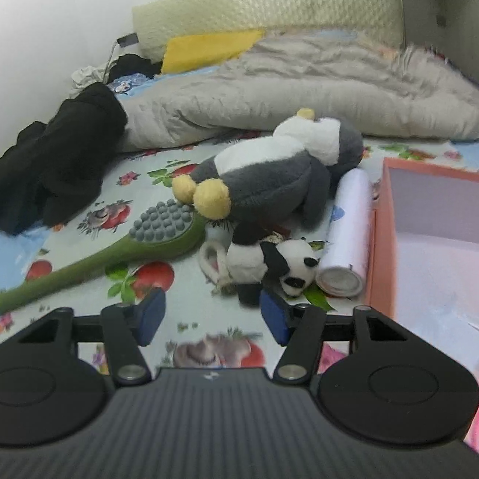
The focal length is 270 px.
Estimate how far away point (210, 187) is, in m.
0.315
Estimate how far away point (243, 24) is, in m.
1.374
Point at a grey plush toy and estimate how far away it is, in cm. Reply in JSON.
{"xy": [260, 178], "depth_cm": 31.7}
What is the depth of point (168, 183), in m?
0.535
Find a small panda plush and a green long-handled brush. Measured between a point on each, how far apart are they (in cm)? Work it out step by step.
Small panda plush: at (254, 260), depth ≈ 30.1 cm
Green long-handled brush: at (170, 228), depth ≈ 37.5 cm
Gap in the image plane ≈ 11.0 cm
Depth gap = 37.5 − 30.1 = 7.4 cm
Total distance = √(gap in the image plane² + depth gap²) = √(11.0² + 7.4²) = 13.3 cm
